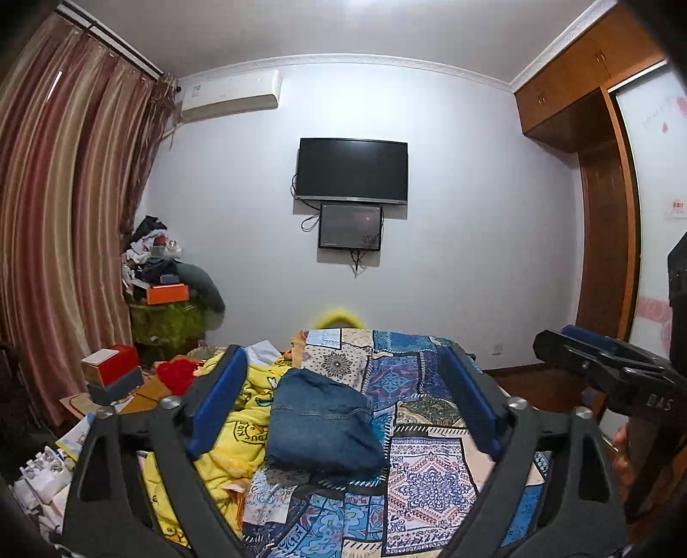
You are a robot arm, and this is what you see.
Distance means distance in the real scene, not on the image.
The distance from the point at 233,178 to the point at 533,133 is 2.4 meters.
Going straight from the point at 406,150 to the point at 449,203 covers 0.5 meters.
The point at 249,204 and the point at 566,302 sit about 2.8 meters from each other.
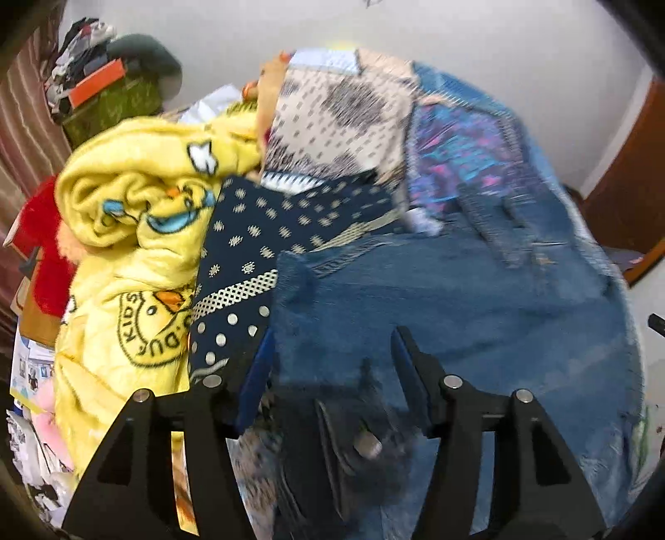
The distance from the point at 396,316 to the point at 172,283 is 0.2 meters.
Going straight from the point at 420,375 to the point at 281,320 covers 0.1 meters.
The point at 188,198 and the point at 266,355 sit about 0.2 meters from each other.
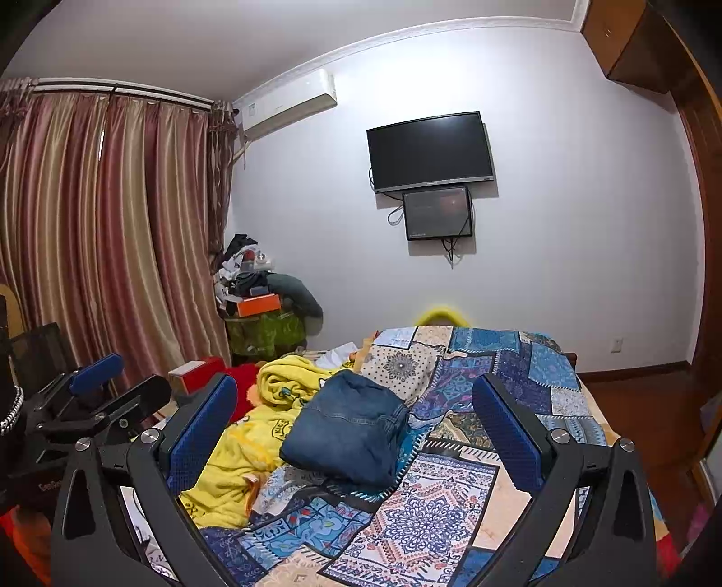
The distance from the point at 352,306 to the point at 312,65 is 1.9 meters.
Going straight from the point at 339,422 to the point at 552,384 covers 0.6 meters.
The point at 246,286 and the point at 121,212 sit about 1.0 meters from each other.
